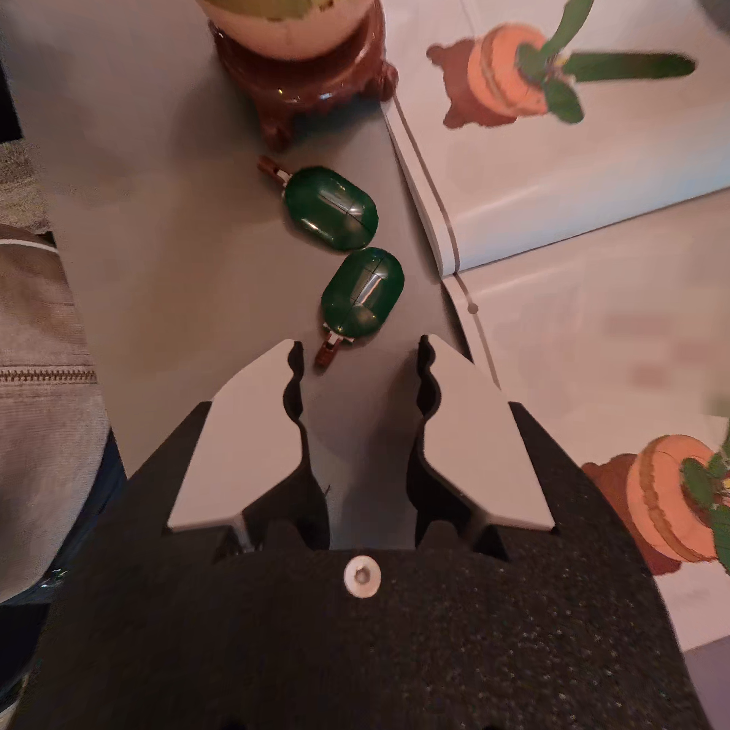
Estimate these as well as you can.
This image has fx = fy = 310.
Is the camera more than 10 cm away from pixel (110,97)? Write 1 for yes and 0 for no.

1

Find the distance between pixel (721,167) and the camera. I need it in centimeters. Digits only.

14.7

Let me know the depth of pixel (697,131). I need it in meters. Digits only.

0.148

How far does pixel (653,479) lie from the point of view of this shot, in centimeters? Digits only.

14.4

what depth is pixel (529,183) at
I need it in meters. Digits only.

0.149

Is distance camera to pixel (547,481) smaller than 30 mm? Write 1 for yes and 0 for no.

0

